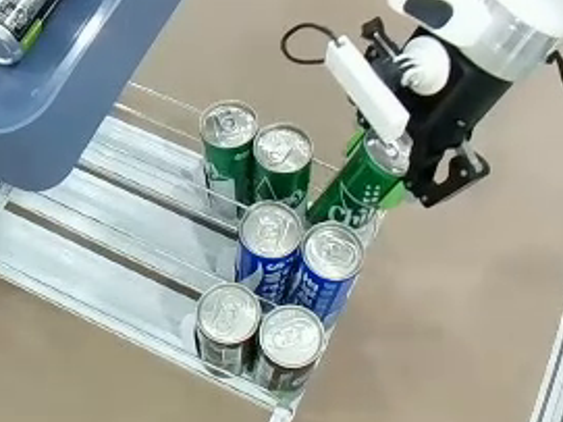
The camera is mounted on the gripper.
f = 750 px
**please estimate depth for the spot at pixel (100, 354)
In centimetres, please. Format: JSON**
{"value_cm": 68.6}

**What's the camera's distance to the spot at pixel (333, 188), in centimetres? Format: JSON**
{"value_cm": 66.1}

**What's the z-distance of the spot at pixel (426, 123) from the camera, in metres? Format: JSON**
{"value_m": 0.549}

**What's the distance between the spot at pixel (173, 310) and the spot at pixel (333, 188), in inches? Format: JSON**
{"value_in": 7.6}

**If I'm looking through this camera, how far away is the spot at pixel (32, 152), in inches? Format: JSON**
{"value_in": 19.4}

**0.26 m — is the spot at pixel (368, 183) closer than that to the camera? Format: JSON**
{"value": false}

